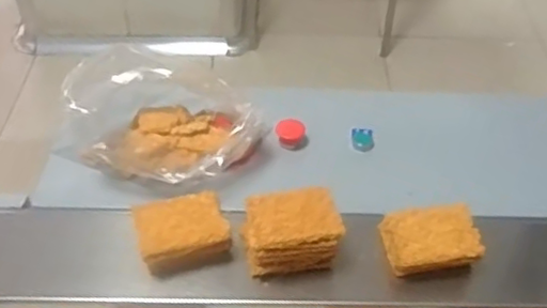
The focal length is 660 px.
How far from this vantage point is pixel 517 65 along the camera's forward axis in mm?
2253

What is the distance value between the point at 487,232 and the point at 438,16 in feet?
5.881

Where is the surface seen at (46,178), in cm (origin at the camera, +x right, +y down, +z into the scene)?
(-28.8, 3.1, 85.5)

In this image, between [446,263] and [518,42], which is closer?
[446,263]

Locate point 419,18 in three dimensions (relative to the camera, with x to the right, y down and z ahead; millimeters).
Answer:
(586, -542, 2620)

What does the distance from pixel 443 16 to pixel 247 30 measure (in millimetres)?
816

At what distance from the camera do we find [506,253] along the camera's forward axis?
102.3 centimetres

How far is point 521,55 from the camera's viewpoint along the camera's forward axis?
231.9 centimetres

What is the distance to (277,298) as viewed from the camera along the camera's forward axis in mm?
724

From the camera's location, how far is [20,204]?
0.837m

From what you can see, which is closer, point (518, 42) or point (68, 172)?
point (68, 172)

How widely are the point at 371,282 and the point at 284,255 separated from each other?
0.119m

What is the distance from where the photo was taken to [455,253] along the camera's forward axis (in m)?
0.671

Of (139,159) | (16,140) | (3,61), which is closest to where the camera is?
(139,159)

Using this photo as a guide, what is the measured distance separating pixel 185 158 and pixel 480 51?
5.937 feet

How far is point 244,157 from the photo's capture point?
899 mm

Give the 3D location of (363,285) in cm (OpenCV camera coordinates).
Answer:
(10.0, 14.5, 72.1)

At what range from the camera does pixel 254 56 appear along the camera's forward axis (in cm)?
236.3

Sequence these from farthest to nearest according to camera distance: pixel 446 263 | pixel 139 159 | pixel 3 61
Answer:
1. pixel 3 61
2. pixel 139 159
3. pixel 446 263

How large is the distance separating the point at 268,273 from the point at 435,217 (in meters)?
0.189

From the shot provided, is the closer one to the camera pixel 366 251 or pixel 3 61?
pixel 366 251

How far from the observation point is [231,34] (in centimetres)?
230.1

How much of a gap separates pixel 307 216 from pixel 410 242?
11.6 cm
